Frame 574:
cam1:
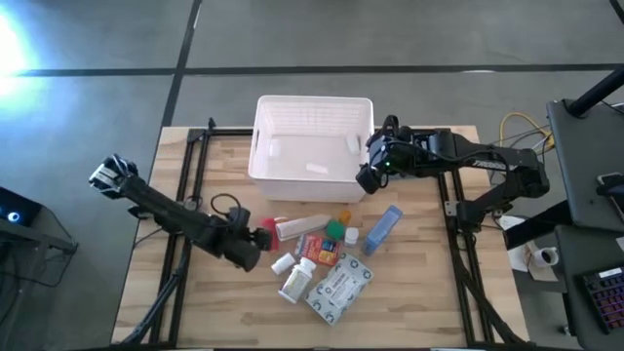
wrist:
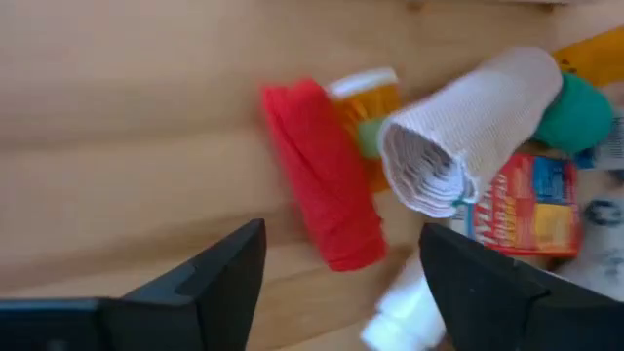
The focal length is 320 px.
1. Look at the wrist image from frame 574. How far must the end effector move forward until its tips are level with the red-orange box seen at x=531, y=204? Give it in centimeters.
12.3 centimetres forward.
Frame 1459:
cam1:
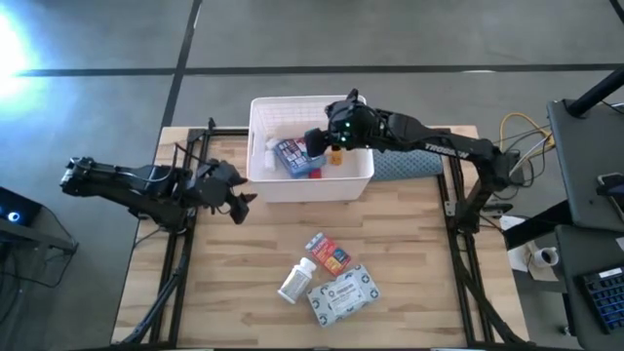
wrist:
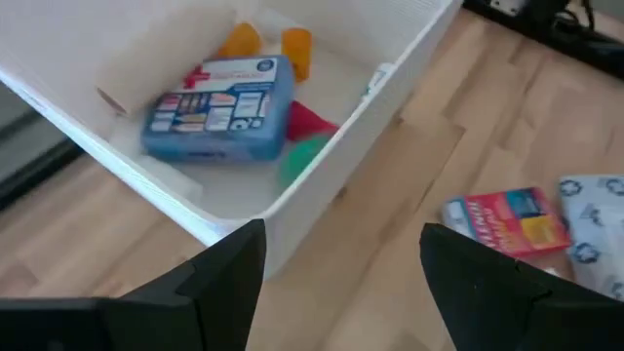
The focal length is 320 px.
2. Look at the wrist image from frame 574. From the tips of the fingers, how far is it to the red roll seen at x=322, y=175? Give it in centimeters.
6.6 centimetres.
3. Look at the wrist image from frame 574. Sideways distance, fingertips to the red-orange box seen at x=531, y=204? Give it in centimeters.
15.6 centimetres to the right or so.
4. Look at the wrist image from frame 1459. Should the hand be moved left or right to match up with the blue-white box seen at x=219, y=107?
Left for the blue-white box seen at x=219, y=107.
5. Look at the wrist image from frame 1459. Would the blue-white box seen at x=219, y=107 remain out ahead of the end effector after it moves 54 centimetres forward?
No.
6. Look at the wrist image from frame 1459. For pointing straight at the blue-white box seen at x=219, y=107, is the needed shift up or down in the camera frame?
Should be up.
